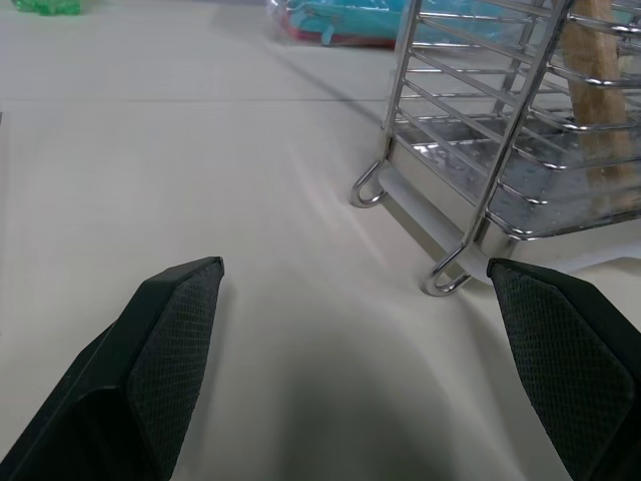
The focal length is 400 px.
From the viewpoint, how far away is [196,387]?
0.087m

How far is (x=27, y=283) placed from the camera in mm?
116

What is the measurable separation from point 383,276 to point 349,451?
6.1 centimetres

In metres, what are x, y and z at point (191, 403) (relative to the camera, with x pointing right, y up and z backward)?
(-0.027, -0.034, -0.083)

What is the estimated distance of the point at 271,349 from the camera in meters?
0.106

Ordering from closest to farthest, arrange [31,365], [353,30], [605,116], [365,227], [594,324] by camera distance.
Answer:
[594,324], [31,365], [605,116], [365,227], [353,30]

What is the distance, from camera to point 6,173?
0.160m

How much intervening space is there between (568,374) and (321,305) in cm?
6.8

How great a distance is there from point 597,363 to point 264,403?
6.8 centimetres

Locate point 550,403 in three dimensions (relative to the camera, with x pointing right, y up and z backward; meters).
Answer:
(0.044, -0.031, -0.075)

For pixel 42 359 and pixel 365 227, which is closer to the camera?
pixel 42 359

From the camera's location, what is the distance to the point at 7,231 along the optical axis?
0.434 ft

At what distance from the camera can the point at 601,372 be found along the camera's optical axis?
0.061 m

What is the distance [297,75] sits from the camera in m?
0.307

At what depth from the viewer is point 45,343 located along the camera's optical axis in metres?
0.100

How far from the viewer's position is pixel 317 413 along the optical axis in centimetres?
9.4

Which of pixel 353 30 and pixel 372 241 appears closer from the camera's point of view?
pixel 372 241

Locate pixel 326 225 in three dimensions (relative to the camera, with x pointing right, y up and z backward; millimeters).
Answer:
(2, 7, -158)

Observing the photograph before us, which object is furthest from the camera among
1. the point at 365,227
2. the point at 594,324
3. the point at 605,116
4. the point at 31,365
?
the point at 365,227

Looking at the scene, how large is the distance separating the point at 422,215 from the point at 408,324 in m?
0.046

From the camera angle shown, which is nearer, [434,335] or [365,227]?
[434,335]

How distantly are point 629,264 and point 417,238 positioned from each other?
0.088m
